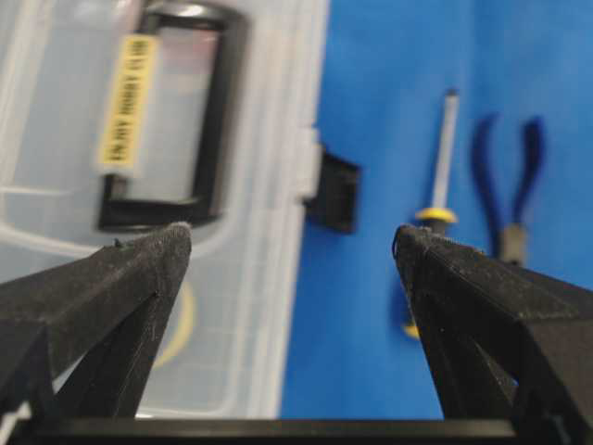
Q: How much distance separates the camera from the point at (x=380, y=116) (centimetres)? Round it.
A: ~44 cm
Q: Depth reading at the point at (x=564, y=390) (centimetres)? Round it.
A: ~9 cm
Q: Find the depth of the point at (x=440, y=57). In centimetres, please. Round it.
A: ~45 cm
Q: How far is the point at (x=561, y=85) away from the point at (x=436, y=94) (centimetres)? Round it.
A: ~10 cm
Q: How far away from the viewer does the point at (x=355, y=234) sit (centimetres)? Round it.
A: ~41 cm
